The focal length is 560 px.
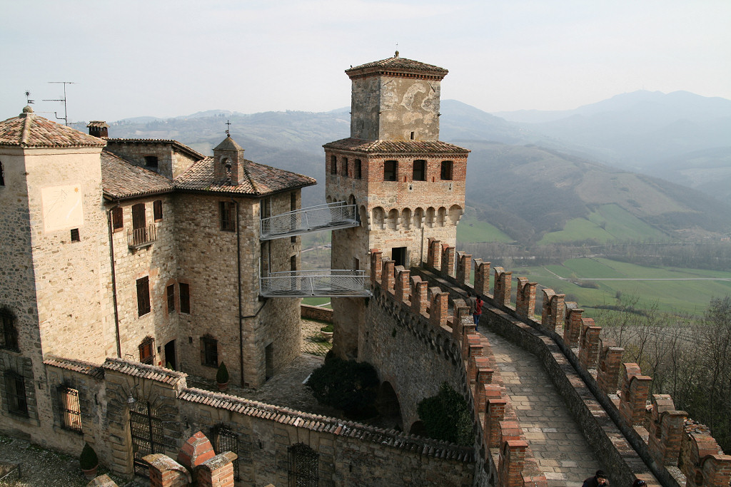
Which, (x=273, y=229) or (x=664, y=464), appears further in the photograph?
(x=273, y=229)

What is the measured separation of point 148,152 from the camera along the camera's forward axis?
2427cm

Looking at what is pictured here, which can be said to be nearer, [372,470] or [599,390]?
[599,390]

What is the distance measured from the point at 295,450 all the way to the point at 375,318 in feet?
22.9

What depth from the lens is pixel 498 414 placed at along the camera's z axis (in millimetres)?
11391

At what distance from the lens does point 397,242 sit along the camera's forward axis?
76.0 ft

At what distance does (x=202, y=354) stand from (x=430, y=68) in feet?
52.3

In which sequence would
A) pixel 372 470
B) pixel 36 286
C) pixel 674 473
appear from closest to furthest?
pixel 674 473 < pixel 372 470 < pixel 36 286

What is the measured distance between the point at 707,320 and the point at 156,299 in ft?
132

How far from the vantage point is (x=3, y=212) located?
18312mm

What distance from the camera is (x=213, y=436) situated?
17734 millimetres

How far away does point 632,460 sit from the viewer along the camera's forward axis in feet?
34.6

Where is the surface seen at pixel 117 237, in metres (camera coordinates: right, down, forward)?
(-9.39, -0.22, 21.23)

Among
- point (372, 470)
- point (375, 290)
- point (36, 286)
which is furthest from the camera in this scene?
point (375, 290)

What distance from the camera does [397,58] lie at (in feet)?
77.3

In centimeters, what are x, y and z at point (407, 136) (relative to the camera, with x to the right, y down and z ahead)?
(175, -449, 2350)

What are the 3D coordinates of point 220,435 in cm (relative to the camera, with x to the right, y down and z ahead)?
(-461, 610, 1781)

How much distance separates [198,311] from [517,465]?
18.0 meters

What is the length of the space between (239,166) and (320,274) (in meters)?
5.52

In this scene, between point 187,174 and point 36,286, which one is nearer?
point 36,286

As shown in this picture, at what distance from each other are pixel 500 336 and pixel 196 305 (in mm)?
13583

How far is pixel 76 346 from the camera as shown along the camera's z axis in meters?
20.1

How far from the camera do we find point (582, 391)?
43.1 feet
